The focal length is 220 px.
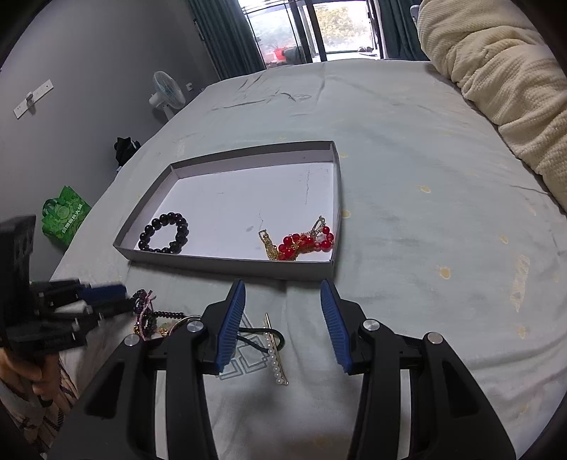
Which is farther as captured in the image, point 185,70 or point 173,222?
point 185,70

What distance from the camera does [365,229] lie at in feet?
0.699

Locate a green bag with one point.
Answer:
(65, 215)

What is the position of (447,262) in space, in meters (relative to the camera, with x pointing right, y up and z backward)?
(0.162, -0.029, -0.166)

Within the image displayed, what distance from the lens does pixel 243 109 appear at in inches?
21.13

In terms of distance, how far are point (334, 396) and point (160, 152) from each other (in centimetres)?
63.7

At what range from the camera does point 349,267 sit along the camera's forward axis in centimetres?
19.4

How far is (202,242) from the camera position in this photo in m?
0.255

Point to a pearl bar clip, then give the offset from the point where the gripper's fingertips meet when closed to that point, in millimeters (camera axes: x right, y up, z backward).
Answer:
[274, 348], offset (-7, -61, -35)

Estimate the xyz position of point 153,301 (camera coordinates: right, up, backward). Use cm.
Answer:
(-14.9, -8.1, -21.6)

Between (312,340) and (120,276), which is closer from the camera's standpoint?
(312,340)

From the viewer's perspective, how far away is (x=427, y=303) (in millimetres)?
151

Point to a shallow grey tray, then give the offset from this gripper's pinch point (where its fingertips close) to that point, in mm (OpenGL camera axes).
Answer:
[226, 263], offset (-51, 9, -64)

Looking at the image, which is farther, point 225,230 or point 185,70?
point 185,70

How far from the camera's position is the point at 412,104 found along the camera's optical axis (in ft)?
1.206

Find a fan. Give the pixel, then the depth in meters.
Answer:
(166, 93), 1.281 meters

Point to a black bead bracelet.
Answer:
[164,232]

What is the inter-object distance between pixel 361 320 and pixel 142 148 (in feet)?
2.624

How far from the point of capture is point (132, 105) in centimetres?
121.9

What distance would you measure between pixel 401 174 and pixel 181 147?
0.492 m

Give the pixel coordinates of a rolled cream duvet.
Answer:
(496,81)

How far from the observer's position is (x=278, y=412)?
0.413 feet

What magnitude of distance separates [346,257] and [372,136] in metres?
0.228
